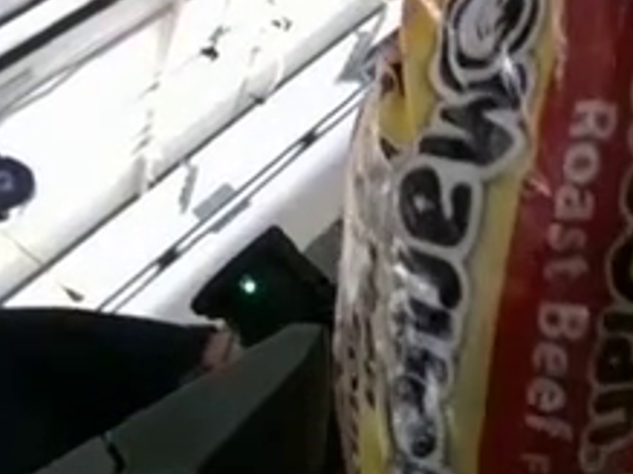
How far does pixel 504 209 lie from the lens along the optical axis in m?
0.11

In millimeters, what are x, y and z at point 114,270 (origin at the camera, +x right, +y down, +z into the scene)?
(-1146, 187, 5733)

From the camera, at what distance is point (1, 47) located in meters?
2.49

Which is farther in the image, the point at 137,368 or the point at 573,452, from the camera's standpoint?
the point at 137,368

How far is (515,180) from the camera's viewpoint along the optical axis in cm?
10.8

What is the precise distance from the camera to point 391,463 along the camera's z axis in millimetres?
131

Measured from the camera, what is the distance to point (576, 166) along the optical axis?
0.10m

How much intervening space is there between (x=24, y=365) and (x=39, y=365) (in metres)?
0.01

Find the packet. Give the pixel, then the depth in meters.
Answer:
(541,200), 0.105 meters

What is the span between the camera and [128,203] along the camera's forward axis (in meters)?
5.84

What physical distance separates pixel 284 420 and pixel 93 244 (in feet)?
19.06

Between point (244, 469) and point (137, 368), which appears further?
point (137, 368)

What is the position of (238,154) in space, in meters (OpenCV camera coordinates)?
(-0.451, -0.507, 5.869)

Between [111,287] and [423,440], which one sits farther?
[111,287]

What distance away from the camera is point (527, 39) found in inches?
4.15

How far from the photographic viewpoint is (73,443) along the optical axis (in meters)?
0.90
